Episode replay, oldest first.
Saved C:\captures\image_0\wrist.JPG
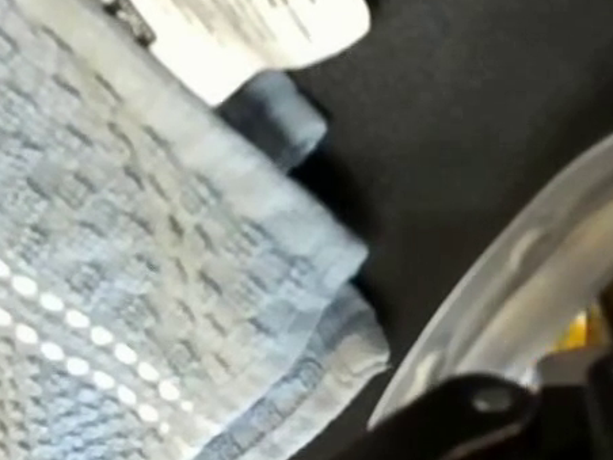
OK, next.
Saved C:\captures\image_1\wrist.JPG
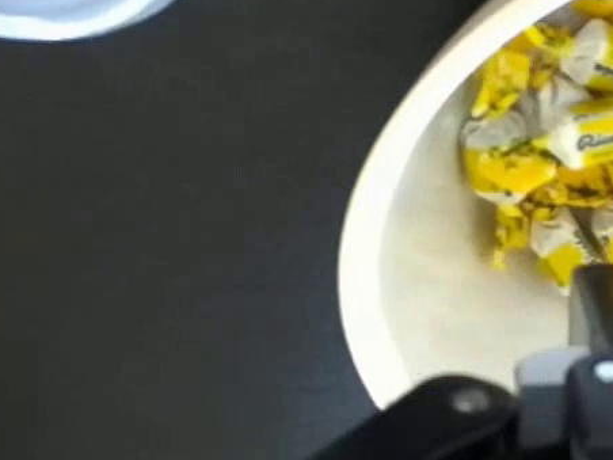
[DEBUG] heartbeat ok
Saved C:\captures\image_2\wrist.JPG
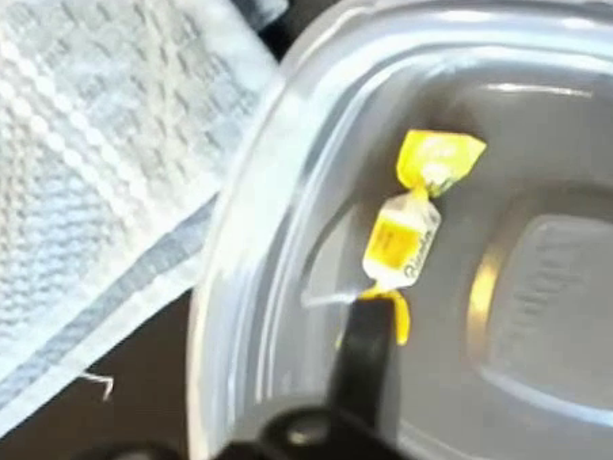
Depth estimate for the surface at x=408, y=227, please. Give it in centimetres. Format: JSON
{"answer_cm": 23.5}
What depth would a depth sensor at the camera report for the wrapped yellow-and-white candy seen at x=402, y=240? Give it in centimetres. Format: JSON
{"answer_cm": 23.8}
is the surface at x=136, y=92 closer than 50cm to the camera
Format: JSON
{"answer": true}
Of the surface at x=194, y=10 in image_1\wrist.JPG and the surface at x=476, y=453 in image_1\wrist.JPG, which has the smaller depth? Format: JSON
{"answer": "surface at x=476, y=453 in image_1\\wrist.JPG"}
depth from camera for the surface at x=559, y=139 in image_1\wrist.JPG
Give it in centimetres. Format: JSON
{"answer_cm": 23.6}
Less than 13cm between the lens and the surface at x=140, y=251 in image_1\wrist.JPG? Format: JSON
{"answer": false}
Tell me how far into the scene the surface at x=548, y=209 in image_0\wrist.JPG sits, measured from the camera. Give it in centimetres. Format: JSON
{"answer_cm": 17.1}
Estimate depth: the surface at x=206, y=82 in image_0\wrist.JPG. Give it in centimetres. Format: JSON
{"answer_cm": 16.2}
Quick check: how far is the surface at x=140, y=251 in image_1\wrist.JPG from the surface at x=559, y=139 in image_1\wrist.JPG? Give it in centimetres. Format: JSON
{"answer_cm": 13.1}
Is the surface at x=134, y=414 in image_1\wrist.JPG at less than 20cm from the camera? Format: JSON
{"answer": false}
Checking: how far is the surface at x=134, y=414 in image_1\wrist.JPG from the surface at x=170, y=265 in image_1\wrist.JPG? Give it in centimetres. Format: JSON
{"answer_cm": 6.4}
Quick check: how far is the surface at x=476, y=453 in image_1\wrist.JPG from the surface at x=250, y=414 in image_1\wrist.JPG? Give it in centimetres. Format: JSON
{"answer_cm": 23.3}
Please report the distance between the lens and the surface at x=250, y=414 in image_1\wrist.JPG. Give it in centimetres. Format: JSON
{"answer_cm": 33.9}
